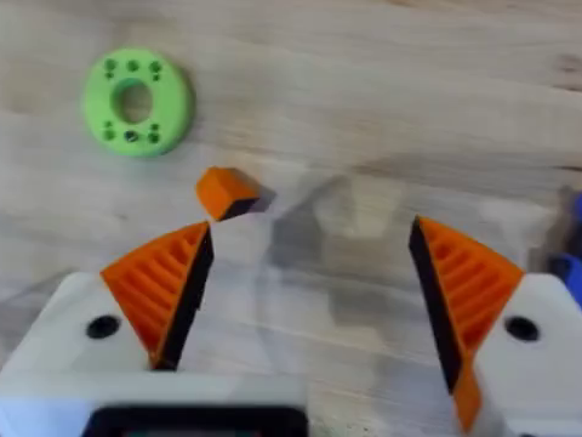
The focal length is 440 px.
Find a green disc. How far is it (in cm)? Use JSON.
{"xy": [130, 67], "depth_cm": 36.5}
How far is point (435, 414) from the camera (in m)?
0.37
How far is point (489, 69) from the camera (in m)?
0.35
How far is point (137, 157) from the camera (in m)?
0.39
